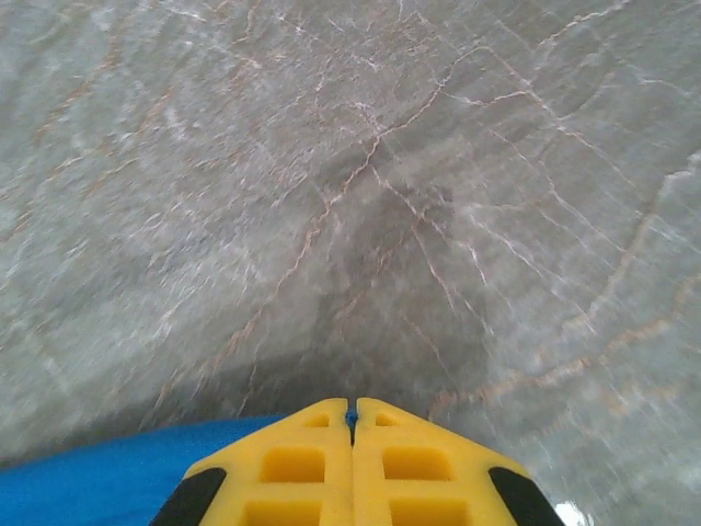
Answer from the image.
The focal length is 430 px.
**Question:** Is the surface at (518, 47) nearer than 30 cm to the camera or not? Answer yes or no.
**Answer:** yes

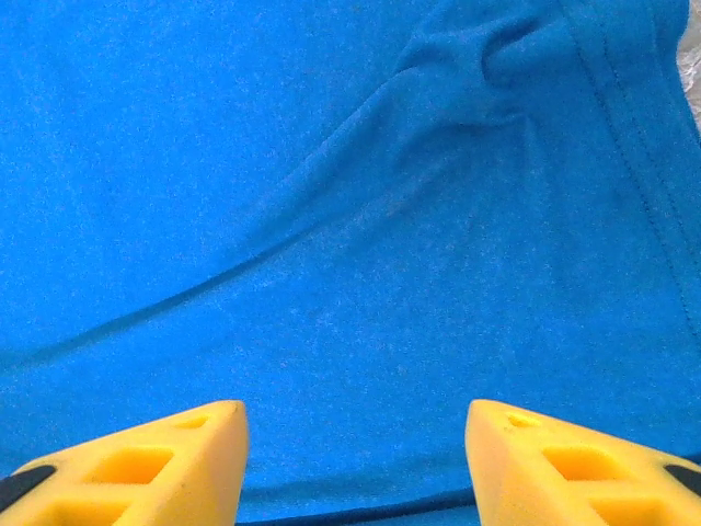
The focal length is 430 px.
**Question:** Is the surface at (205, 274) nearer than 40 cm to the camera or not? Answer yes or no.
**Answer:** yes

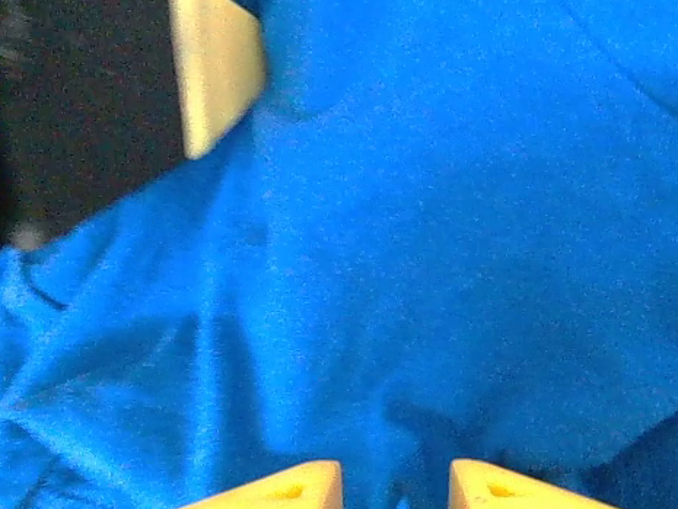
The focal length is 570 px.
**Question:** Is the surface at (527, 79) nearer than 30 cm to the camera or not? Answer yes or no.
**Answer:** yes

